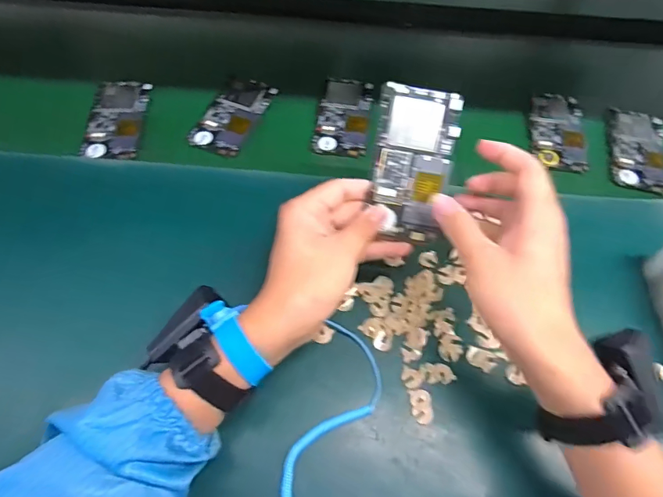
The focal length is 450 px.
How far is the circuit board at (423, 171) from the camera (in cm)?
37.6
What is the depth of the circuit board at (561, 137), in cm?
55.4
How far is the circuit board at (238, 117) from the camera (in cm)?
55.0
